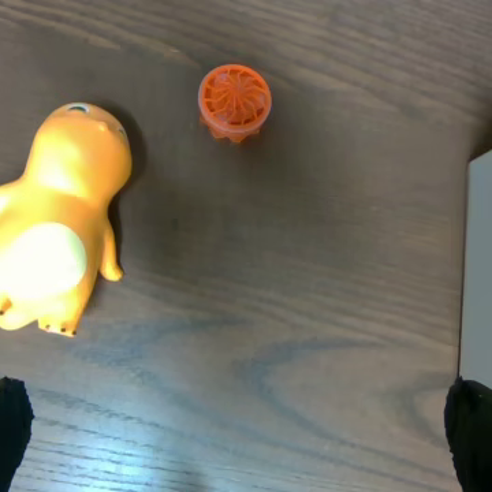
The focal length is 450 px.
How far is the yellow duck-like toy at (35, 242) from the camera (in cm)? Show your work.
Physical size ≈ 11.5 cm
Edges: (29, 323), (46, 121)
Size in the image = √((46 − 29)² + (323 − 121)²) = 203 px
Distance from the camera = focal length × physical size / size in the image = 450 × 11.5 / 203 = 25.5 cm
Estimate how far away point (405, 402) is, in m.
0.315
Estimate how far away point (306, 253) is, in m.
0.324
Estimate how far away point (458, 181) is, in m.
0.348
